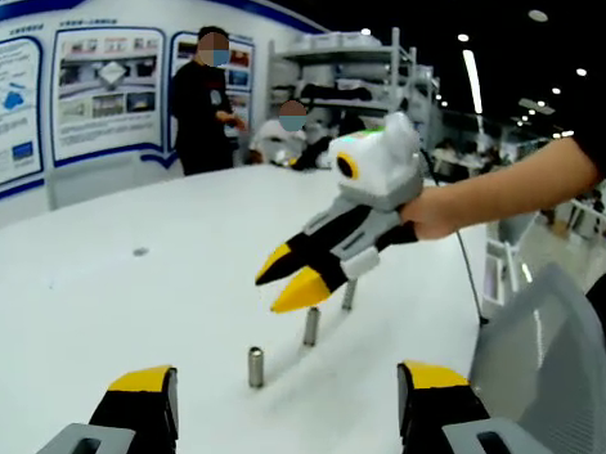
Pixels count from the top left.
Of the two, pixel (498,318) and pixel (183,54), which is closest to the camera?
Pixel (498,318)
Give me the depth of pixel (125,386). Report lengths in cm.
Around 6.9 centimeters
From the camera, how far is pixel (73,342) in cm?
Around 24.4 centimeters
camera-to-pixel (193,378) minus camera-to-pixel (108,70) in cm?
Around -117.3 centimeters
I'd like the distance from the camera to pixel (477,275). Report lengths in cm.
Around 51.1 centimeters
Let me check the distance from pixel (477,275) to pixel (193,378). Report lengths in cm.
Around 57.7 centimeters
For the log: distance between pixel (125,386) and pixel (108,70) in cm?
Around 231.1 centimeters
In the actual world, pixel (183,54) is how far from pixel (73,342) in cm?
Around 243.6 centimeters
